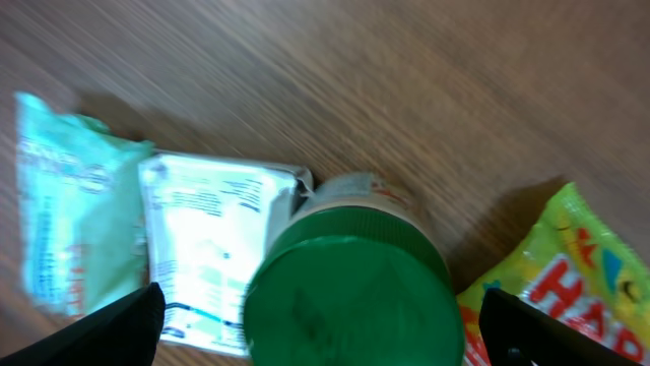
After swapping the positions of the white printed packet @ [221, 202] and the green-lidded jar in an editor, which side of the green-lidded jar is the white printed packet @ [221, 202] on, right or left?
right
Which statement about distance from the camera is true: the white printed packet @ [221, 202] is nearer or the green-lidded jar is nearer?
the green-lidded jar is nearer
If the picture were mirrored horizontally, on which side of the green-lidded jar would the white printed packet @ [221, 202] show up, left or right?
right
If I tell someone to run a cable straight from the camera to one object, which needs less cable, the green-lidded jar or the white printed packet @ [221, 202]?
the green-lidded jar
